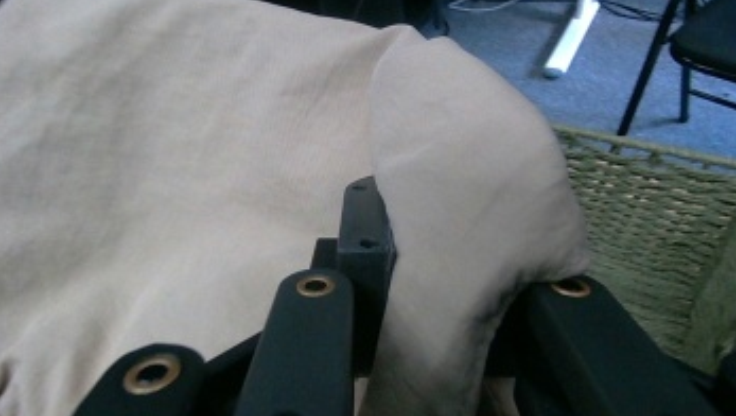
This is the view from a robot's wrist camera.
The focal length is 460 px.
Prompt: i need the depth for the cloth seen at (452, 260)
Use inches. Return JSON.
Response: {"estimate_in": 3.0}

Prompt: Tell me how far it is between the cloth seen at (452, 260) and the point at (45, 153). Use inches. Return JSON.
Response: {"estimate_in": 6.1}

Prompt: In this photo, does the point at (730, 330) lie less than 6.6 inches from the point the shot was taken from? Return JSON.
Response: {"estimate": false}

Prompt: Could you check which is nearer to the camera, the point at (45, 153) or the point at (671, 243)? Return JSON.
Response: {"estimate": "point at (45, 153)"}

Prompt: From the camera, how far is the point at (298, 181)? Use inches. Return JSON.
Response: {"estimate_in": 5.9}

